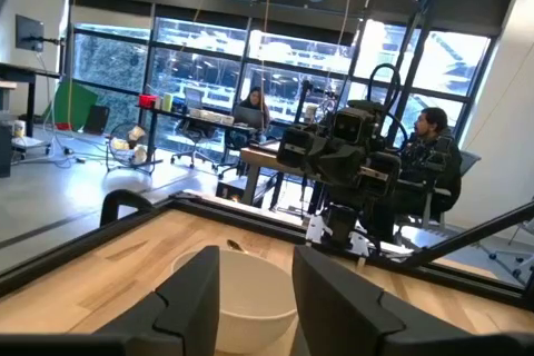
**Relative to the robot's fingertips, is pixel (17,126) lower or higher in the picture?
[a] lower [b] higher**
[b]

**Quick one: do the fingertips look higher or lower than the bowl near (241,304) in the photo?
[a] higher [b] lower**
[a]

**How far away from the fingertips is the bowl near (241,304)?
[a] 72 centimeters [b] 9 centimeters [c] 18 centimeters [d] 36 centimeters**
[d]

